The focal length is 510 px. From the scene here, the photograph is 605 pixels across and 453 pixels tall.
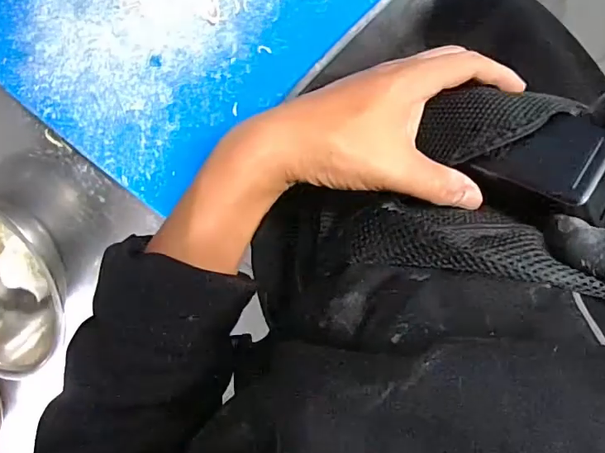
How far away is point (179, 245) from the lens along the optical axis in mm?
272

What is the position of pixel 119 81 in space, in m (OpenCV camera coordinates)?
(-0.139, -0.109, 0.351)

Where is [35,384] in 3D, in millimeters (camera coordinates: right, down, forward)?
(-253, 129, 406)

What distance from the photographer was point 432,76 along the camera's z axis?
0.879 feet

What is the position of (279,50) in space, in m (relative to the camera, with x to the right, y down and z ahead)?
(-0.020, -0.122, 0.339)

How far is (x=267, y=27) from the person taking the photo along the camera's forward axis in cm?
33.1

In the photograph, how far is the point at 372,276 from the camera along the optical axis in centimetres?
27.3

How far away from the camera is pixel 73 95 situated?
357 mm

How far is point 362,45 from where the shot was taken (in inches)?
43.77

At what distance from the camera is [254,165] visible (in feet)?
0.862

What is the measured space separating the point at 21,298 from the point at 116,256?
0.268 metres

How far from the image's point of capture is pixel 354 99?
26.1 centimetres

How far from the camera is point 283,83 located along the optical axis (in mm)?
350
